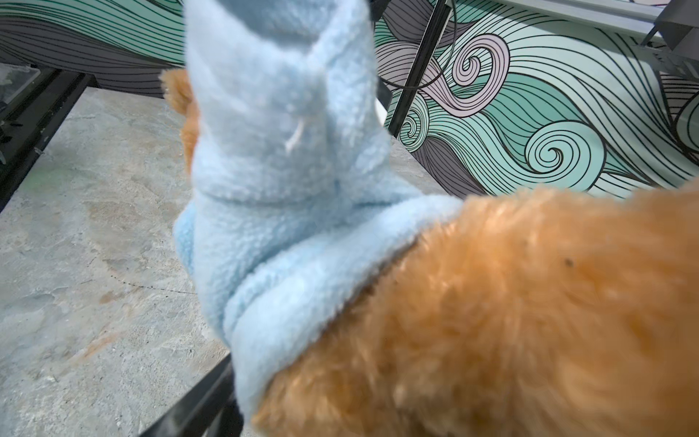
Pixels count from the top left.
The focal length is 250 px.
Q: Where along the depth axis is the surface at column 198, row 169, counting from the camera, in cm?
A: Estimated at 5.2 cm.
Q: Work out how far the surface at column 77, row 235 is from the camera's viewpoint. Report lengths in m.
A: Looks like 0.256 m.
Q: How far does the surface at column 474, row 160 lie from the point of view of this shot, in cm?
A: Approximately 62.1 cm.
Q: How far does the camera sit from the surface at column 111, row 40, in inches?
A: The surface at column 111, row 40 sits about 17.9 in away.
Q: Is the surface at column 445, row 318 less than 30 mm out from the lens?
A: nope
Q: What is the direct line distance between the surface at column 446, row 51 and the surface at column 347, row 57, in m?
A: It comes to 0.786 m.
